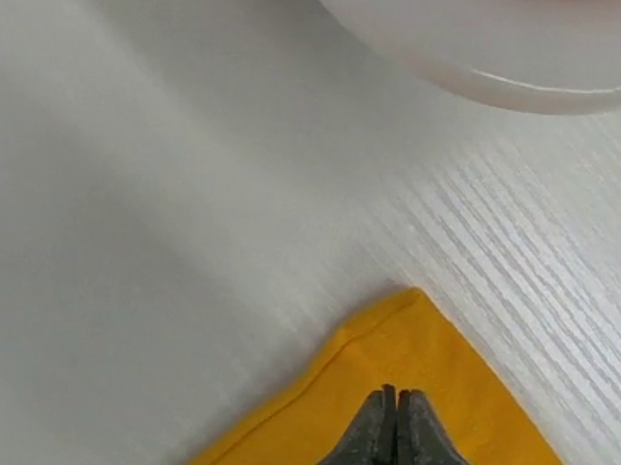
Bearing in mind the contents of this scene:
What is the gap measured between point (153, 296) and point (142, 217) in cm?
2.0

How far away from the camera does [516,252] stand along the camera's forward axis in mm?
187

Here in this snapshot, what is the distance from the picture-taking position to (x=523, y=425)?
7.32 inches

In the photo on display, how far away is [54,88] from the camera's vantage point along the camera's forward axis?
0.190 m

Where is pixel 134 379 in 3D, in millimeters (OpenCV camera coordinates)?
(-43, 37, 188)

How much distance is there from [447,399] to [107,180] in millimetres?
101

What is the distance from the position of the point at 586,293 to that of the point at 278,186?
0.280ft

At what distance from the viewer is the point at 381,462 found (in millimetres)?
101

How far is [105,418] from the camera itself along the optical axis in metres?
0.188

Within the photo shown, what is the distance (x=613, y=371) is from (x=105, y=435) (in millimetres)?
133

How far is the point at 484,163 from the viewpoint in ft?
0.617

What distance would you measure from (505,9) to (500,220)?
10.9cm

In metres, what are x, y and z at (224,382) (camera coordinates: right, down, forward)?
(-0.021, 0.038, 0.187)

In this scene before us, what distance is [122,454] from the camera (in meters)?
0.187

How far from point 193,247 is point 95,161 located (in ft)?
0.102

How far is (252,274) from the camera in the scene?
0.188 metres

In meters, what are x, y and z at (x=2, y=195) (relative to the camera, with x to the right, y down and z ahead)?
(-0.073, -0.008, 0.189)

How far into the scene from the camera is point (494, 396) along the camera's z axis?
0.186 m
